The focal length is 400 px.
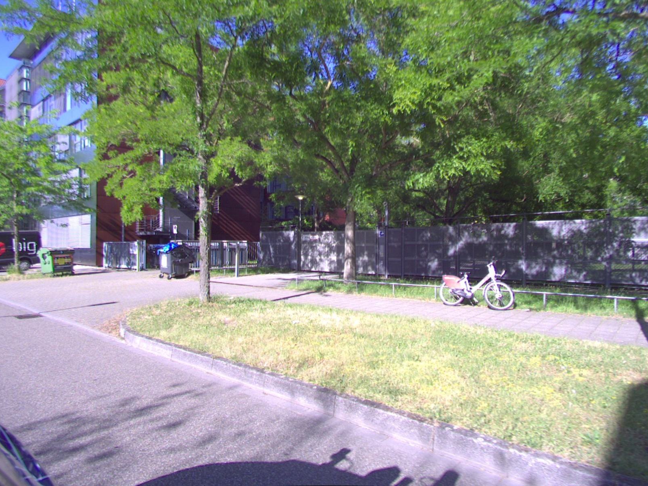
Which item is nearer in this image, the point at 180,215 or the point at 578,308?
the point at 578,308

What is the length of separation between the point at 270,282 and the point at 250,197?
65.3 feet

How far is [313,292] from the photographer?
12.7m

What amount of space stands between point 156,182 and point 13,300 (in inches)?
235

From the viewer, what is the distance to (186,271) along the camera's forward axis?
713 inches

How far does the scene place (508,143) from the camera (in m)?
8.51

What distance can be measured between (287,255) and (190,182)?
7900 mm

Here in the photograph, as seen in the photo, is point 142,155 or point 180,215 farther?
point 180,215

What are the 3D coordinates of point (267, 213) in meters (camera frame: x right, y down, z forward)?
(-6.02, -3.10, 43.53)

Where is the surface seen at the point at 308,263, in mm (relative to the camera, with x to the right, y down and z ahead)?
(-857, 1082, 21727)

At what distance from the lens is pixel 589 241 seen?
42.9 ft

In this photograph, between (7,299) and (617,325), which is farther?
(7,299)

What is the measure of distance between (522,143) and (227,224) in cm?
2789

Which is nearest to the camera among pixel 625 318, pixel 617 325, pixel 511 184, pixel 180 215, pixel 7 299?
pixel 617 325

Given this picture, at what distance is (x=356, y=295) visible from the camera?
11.5 m

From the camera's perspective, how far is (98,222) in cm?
2622

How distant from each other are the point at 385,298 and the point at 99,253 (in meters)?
22.3

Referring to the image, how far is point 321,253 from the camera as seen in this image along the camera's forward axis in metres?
21.0

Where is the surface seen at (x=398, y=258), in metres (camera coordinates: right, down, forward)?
(3.29, 0.69, 17.84)

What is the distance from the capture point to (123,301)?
11.6m

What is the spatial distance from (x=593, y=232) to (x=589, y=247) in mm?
489

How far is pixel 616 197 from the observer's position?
1641 cm

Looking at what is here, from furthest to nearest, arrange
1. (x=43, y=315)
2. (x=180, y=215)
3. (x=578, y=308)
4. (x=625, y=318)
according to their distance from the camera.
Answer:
(x=180, y=215)
(x=43, y=315)
(x=578, y=308)
(x=625, y=318)
